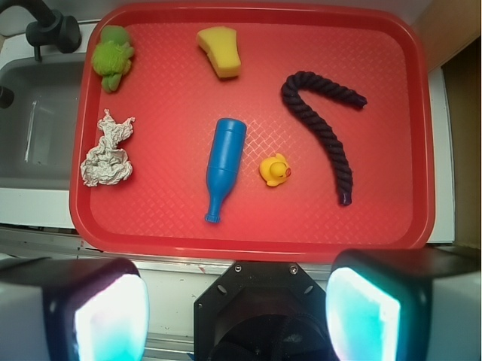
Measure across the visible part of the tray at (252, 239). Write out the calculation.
Real span ≈ 43.3 cm
Opposite edges: (78, 124), (431, 138)
Span in pixels = √((431 - 78)² + (138 - 124)²) = 353 px
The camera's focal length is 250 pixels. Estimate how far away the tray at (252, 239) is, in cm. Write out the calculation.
Depth = focal length × real span / span in pixels = 250 × 43.3 / 353 = 30.7 cm
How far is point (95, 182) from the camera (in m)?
0.301
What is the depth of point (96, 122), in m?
0.320
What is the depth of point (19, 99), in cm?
35.5
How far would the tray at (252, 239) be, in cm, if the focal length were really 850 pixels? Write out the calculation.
Depth = focal length × real span / span in pixels = 850 × 43.3 / 353 = 104.3 cm
